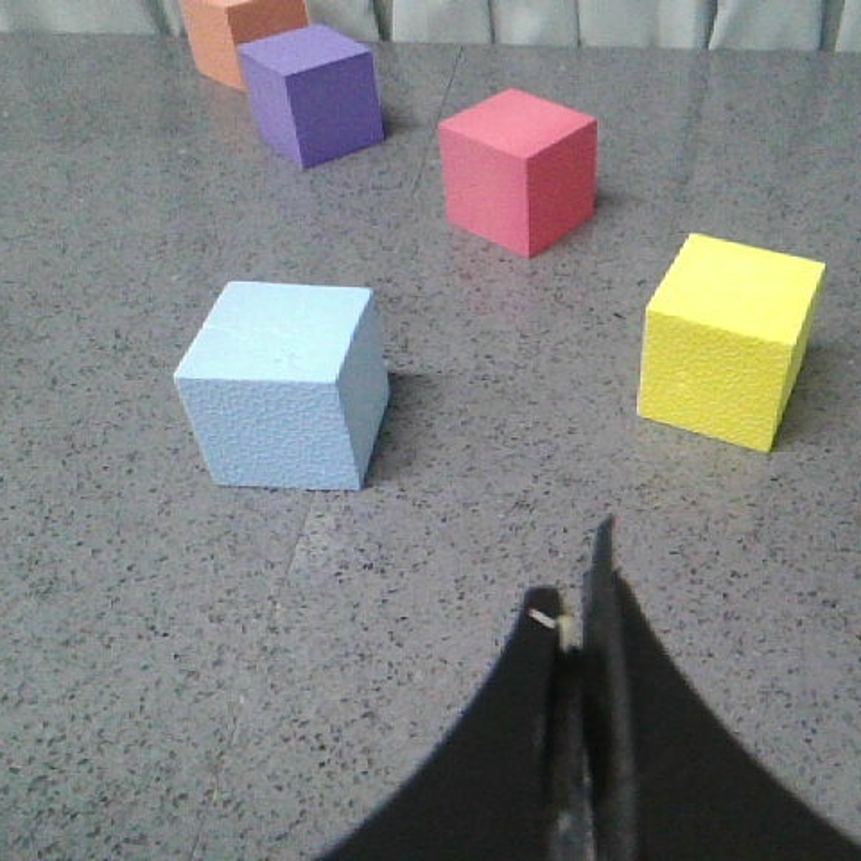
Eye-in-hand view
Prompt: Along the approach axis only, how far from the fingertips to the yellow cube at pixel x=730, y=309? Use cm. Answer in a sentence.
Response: The forward distance from the fingertips along the approach axis to the yellow cube at pixel x=730, y=309 is 24.3 cm.

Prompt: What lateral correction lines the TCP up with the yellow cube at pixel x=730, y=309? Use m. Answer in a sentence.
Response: The left-right offset of the yellow cube at pixel x=730, y=309 with respect to the end effector is 0.061 m right.

